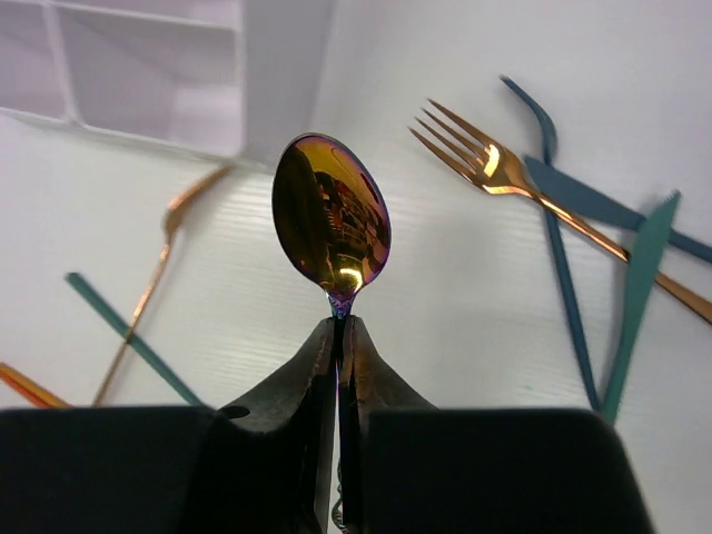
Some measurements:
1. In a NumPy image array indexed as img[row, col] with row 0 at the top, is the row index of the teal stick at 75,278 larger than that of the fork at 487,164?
Yes.
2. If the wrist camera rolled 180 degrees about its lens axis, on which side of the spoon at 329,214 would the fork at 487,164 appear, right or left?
Left.
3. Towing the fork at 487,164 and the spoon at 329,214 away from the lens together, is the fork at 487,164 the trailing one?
No.
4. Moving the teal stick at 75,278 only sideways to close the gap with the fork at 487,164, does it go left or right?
Right.
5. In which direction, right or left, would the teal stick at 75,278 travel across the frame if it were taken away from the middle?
Left.
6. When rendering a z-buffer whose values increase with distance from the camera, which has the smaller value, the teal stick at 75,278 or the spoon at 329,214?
The spoon.
